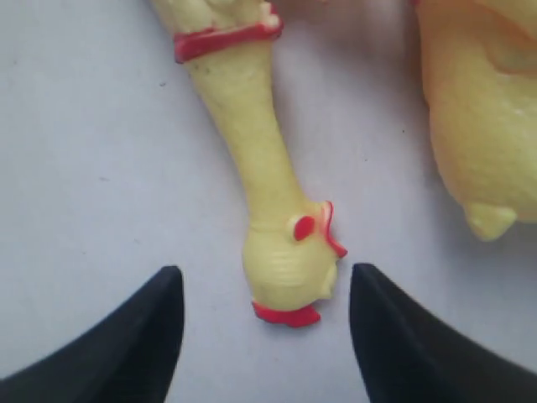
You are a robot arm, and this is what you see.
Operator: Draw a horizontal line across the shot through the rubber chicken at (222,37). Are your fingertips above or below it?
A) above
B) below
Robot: B
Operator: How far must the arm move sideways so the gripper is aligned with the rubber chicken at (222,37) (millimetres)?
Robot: left by 16mm
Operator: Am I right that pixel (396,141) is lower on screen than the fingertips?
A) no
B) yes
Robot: A
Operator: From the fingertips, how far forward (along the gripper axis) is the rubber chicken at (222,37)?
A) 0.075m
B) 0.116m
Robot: A
